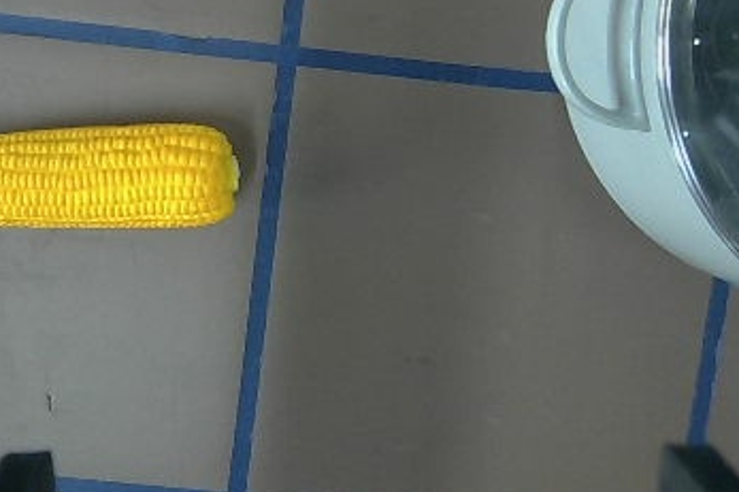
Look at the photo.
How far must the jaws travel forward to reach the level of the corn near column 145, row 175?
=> Roughly 296 millimeters
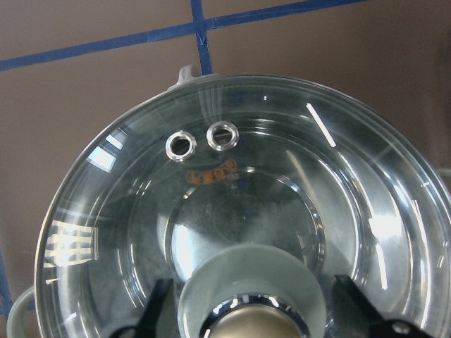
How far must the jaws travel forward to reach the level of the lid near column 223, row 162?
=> Roughly 95 millimeters
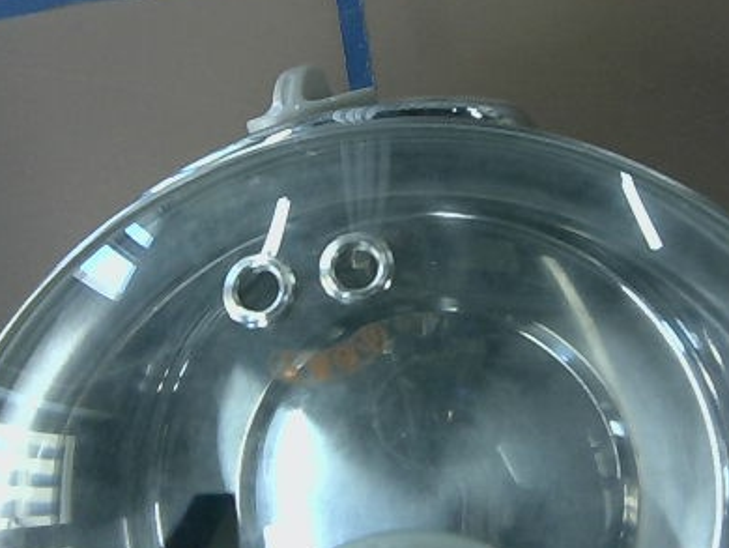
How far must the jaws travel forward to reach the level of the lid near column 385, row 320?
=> Roughly 120 millimeters
